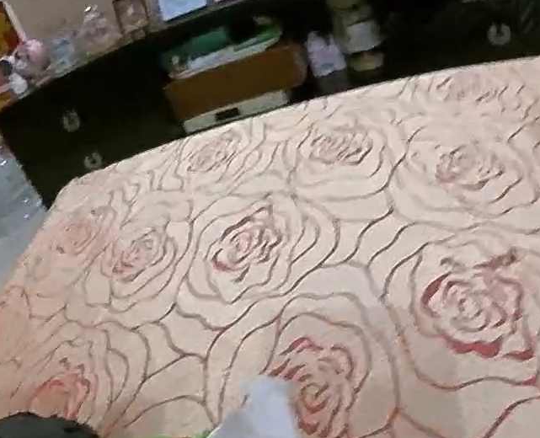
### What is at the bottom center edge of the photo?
It is a whitish, blurry object that looks like part of a cloth or a gripper tip.

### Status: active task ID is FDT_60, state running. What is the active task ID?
The active task ID is FDT_60.

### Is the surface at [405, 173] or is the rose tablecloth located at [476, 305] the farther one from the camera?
The surface at [405, 173], by depth.

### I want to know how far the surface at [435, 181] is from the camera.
Approximately 357 millimeters.

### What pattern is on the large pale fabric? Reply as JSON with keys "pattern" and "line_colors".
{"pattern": "roses", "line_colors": ["red", "brown"]}

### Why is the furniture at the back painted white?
It isn't white; it's dark, nearly black.

